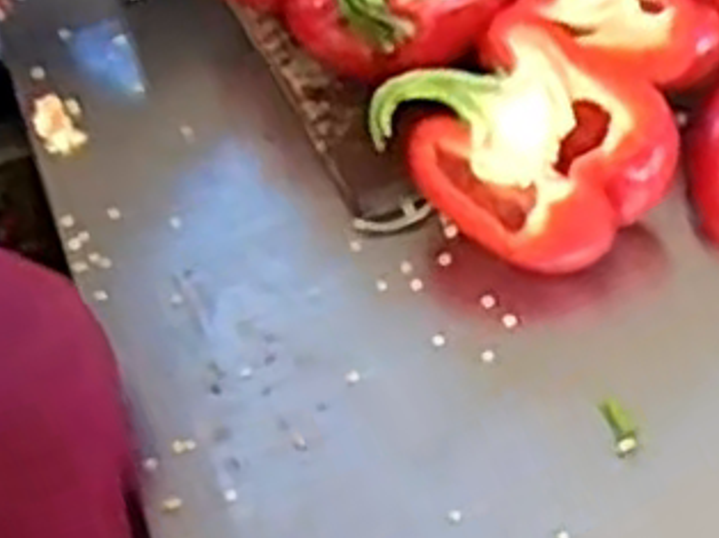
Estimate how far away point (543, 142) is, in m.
0.557
